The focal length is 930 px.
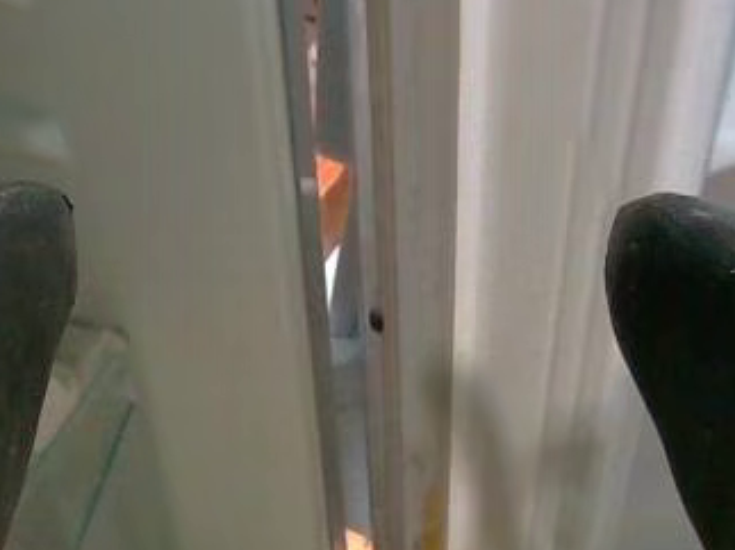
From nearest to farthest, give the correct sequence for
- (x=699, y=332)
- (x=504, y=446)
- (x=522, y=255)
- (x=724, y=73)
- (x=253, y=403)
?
1. (x=699, y=332)
2. (x=724, y=73)
3. (x=522, y=255)
4. (x=504, y=446)
5. (x=253, y=403)

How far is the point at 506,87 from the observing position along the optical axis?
24.8 centimetres

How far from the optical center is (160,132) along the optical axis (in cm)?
31.7

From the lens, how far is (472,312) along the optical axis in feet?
1.04

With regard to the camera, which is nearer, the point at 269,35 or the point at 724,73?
the point at 724,73

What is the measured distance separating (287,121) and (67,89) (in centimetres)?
8.1

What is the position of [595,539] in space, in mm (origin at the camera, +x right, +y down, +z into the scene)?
(70, 82, 307)

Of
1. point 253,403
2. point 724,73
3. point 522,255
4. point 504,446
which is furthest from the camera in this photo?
point 253,403

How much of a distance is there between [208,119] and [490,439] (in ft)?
0.50

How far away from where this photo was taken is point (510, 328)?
0.971 feet

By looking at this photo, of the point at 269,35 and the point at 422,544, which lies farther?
the point at 422,544

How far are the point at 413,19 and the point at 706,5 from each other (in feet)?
0.27

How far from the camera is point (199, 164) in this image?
1.058ft

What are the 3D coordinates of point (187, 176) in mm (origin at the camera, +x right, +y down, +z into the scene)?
(-66, -36, 327)

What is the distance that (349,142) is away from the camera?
0.30 m

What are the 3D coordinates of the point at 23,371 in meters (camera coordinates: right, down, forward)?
(-0.031, 0.009, 0.081)

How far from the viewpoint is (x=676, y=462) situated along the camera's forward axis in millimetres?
93

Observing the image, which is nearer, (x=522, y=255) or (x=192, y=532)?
(x=522, y=255)

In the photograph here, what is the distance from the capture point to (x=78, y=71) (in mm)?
307

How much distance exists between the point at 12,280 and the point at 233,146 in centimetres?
24.2

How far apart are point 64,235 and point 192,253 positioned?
0.26m

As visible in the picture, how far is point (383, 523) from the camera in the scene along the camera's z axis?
0.44 meters

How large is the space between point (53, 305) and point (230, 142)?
22.8cm
